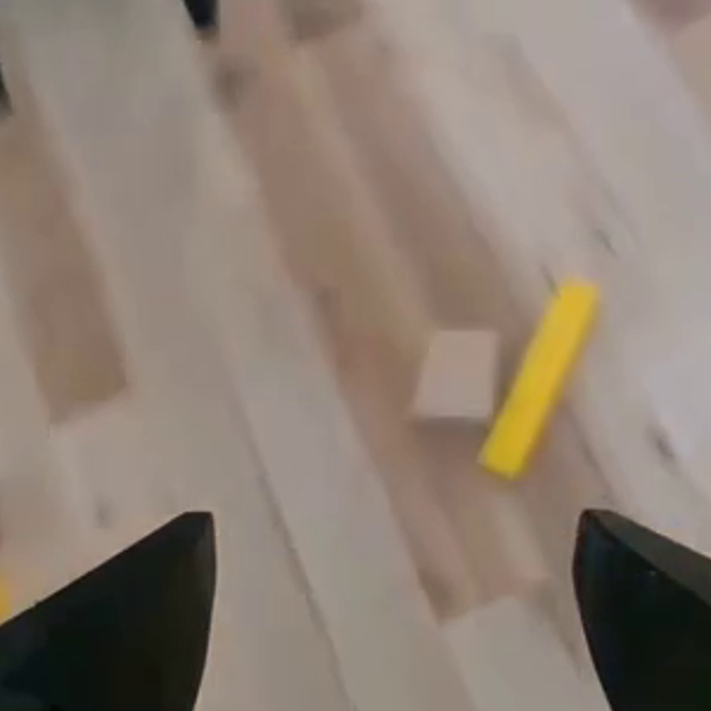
1. Compared with the spot now at the image centre, does the yellow wedge block located at (560,337) slip out of the picture later or earlier when the camera turns right?
later
2. Should a centred tool travel towards or away from the left side of the frame to grab the yellow wedge block located at (560,337)?
away from
